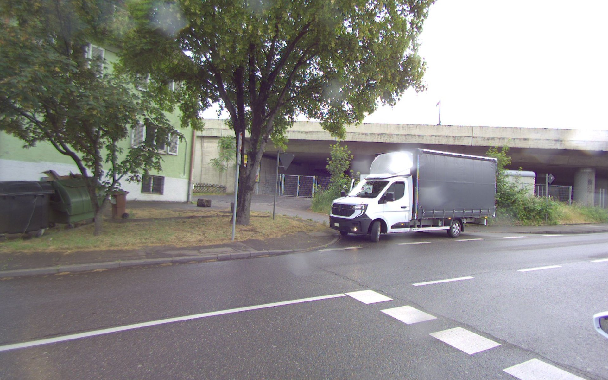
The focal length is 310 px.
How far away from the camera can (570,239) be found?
11697 millimetres

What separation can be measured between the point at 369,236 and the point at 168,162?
1221 cm

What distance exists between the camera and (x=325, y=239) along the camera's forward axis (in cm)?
1026

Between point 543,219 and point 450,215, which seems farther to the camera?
point 543,219

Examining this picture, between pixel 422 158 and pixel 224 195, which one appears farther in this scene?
pixel 224 195

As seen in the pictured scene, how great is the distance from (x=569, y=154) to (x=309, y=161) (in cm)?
3025

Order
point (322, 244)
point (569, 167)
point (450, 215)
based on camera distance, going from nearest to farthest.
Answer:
point (322, 244) < point (450, 215) < point (569, 167)

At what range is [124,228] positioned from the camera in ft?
31.2

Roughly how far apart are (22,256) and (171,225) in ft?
13.6

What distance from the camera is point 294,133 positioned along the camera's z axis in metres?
30.9

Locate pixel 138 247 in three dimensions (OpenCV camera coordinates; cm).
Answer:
(-418, 133, 776)

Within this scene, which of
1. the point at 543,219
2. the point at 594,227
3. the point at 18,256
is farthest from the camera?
the point at 543,219

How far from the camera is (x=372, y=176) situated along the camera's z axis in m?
11.7

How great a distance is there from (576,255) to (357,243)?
5.86 metres

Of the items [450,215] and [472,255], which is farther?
[450,215]

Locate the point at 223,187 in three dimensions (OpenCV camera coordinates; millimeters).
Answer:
(-8527, -417, 32103)

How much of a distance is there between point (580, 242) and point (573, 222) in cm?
977

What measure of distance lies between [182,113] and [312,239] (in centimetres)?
909

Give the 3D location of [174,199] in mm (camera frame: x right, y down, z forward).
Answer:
(-7435, 391, 17573)

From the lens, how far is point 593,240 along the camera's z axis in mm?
11645

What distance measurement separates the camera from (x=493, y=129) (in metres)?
28.4

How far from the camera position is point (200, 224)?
10.6 m

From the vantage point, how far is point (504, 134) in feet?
92.5
